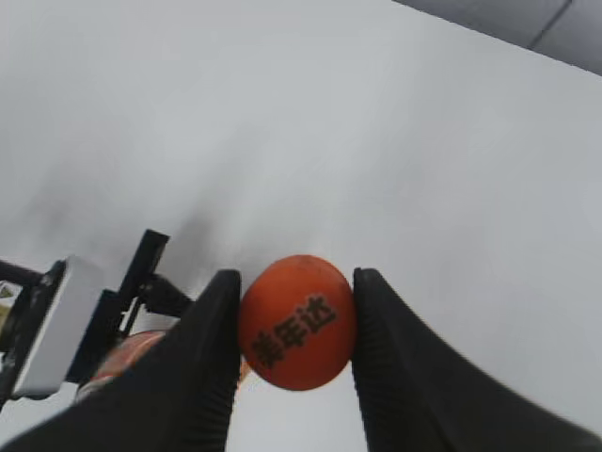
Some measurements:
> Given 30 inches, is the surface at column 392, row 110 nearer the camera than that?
Yes.
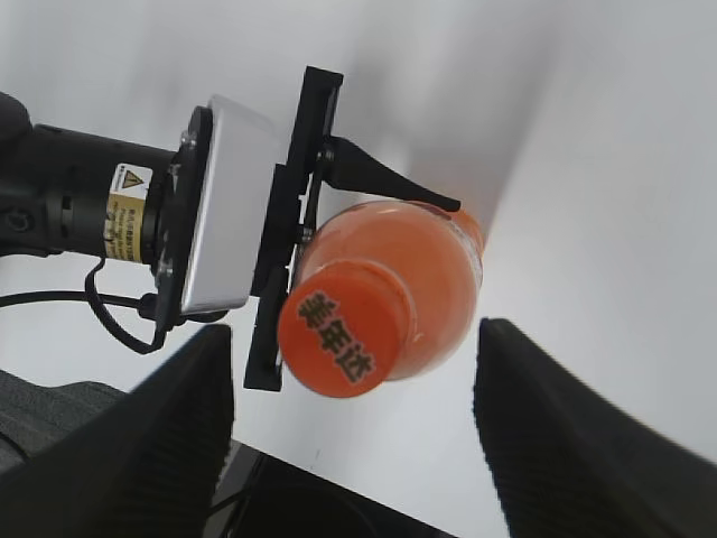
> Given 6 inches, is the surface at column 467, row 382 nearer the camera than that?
No.
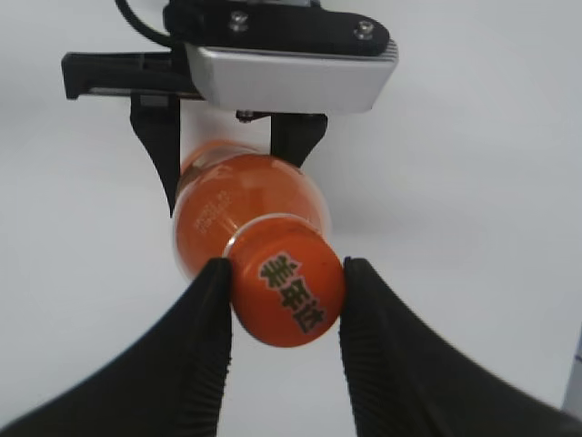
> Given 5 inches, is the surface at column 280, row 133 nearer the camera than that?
No.
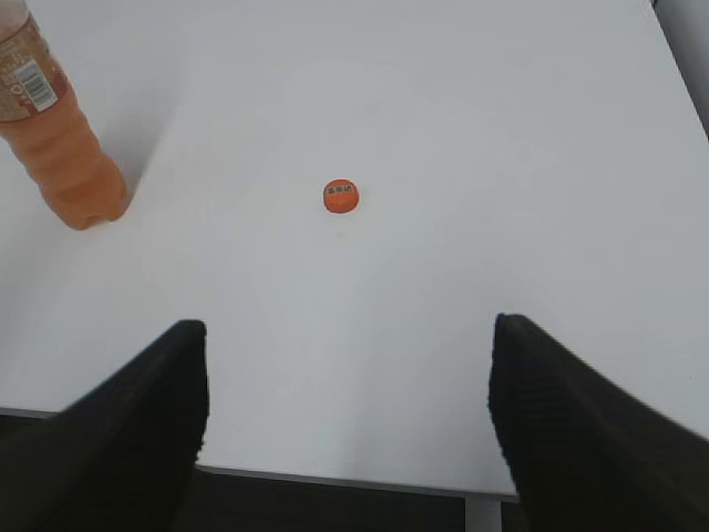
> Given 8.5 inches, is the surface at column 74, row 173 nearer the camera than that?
No.
